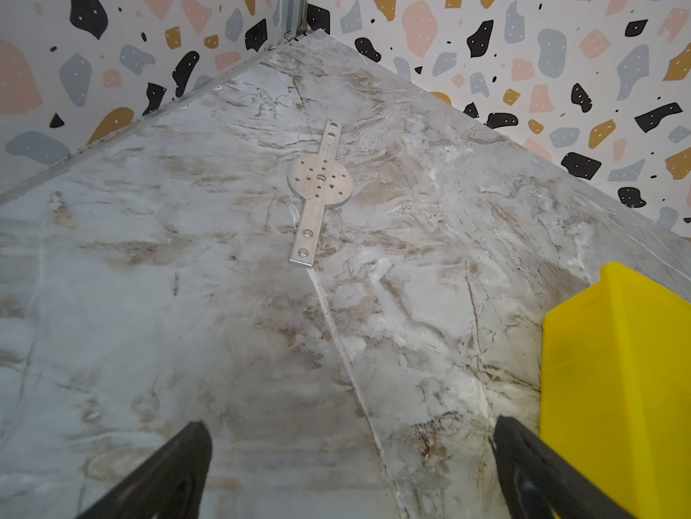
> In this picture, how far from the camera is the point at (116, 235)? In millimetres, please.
217 mm
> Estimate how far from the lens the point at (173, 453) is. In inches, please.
3.0 in
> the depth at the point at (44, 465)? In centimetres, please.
14.3 cm
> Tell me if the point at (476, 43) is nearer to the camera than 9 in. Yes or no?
no
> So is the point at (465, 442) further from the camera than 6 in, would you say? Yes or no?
yes
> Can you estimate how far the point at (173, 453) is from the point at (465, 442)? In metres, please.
0.192 m
